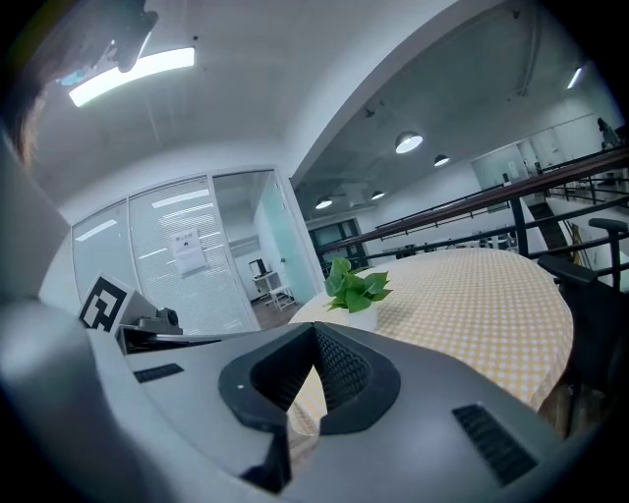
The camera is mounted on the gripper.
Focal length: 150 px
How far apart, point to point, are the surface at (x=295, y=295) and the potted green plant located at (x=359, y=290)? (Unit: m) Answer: 2.560
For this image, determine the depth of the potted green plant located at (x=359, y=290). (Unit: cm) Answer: 36.3
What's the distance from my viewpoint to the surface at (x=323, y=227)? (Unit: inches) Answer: 226.7
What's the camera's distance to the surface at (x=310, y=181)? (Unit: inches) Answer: 178.3
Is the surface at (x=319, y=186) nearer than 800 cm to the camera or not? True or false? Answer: True.
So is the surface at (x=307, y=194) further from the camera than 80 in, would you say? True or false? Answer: True.
